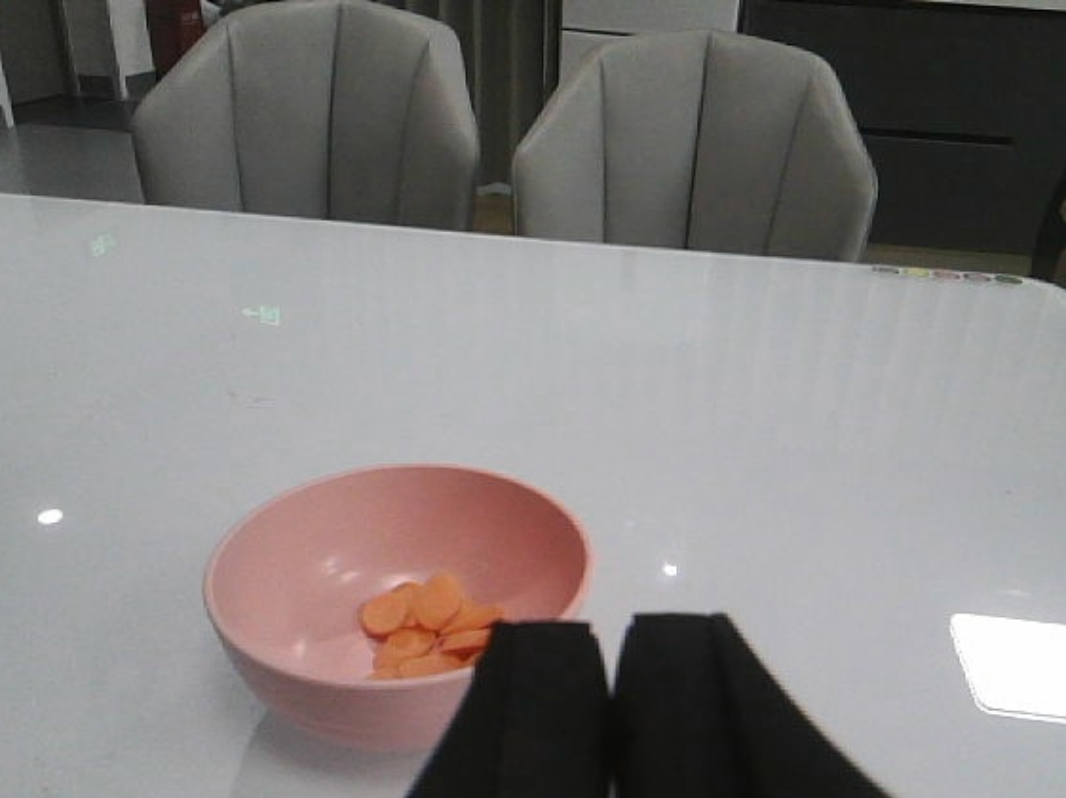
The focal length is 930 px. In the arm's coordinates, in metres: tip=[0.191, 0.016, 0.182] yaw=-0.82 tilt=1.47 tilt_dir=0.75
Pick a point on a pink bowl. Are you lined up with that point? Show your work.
Pink bowl: at (293, 574)
Where the gripper would land if lowered vertically: (613, 691)
Offset right in the image ≈ -0.120 m
Offset up in the image ≈ 0.212 m
Image right, in the arm's axes = (cos(yaw), sin(yaw)) = (cos(-0.82), sin(-0.82)) = (0.682, -0.731)
Image up, in the arm's axes = (-sin(yaw), cos(yaw)) = (0.731, 0.682)
Move = offset right × image right + offset up × image up = -0.120 × (0.682, -0.731) + 0.212 × (0.731, 0.682) = (0.073, 0.232) m
Target = tip + move = (0.191, 0.016) + (0.073, 0.232) = (0.264, 0.248) m
Length of the move = √(0.073² + 0.232²) = 0.243 m
Lined up (within 0.02 m)? 0.243 ≥ 0.02, so no
